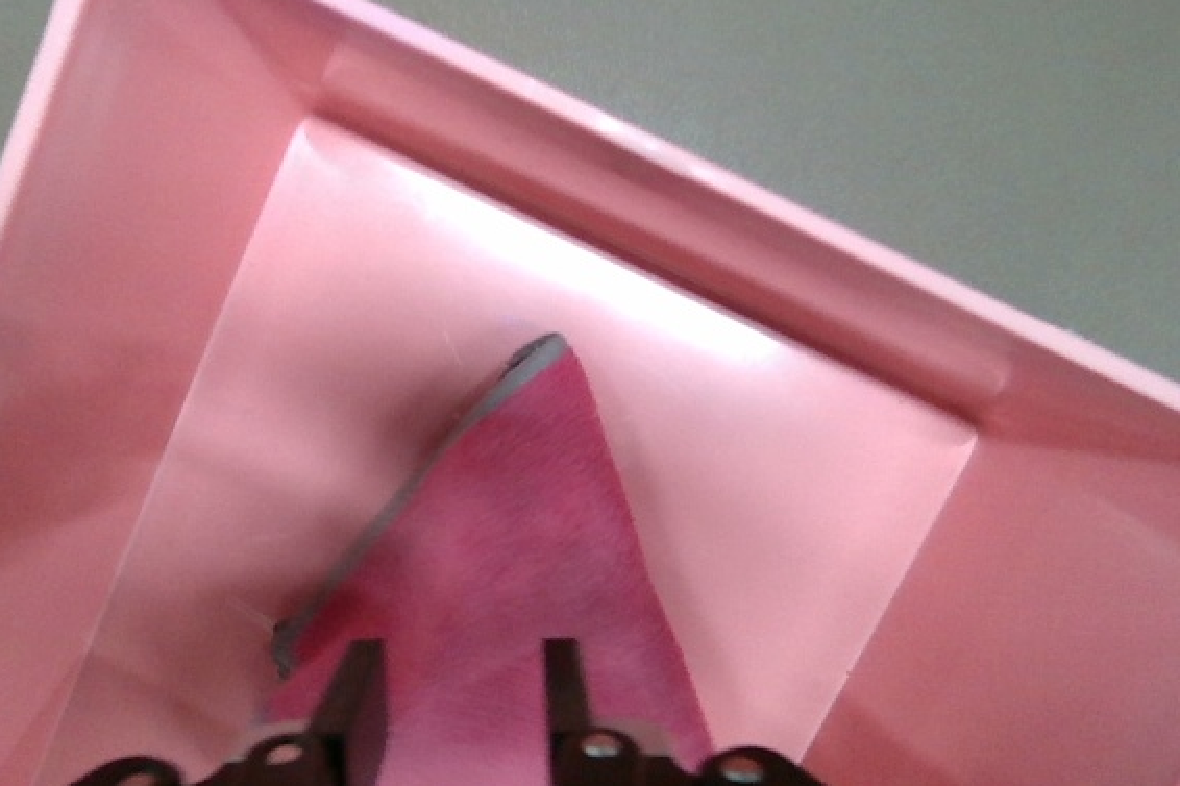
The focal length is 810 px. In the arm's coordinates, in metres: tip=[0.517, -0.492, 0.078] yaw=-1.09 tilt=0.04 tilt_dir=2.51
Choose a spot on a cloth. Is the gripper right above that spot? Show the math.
Cloth: at (505, 549)
Going straight down, the gripper lands at: (485, 564)
Error right in the picture ≈ 0.006 m
Error up in the picture ≈ 0.005 m
Picture right, in the arm's axes = (cos(yaw), sin(yaw)) = (cos(-1.09), sin(-1.09)) = (0.462, -0.887)
Picture up, in the arm's axes = (-sin(yaw), cos(yaw)) = (0.887, 0.462)
Move = error right * picture right + error up * picture up = 0.006 * (0.462, -0.887) + 0.005 * (0.887, 0.462) = (0.007, -0.003) m
New position = tip + move = (0.517, -0.492) + (0.007, -0.003) = (0.524, -0.495) m
Length of the move = sqrt(0.007^2 + (-0.003)^2) = 0.008 m
Lined up (within 0.02 m)? 0.008 < 0.02, so yes
